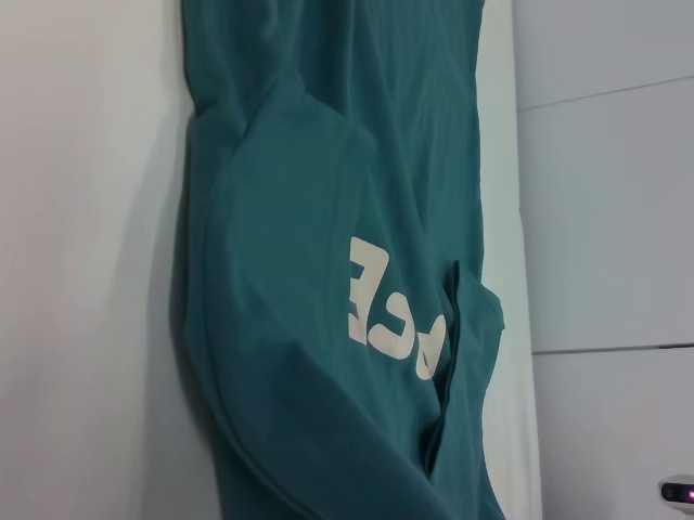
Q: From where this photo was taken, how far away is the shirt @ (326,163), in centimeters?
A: The camera is 27.9 centimeters from the shirt @ (326,163).
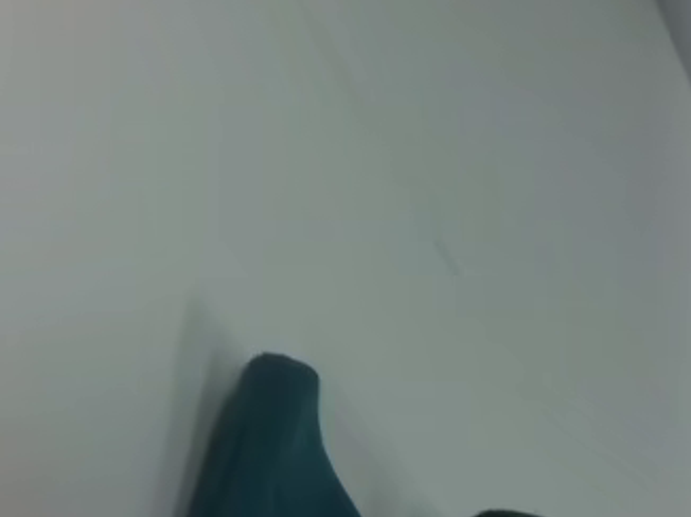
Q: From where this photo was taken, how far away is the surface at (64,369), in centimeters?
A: The camera is 19.5 centimeters from the surface at (64,369).
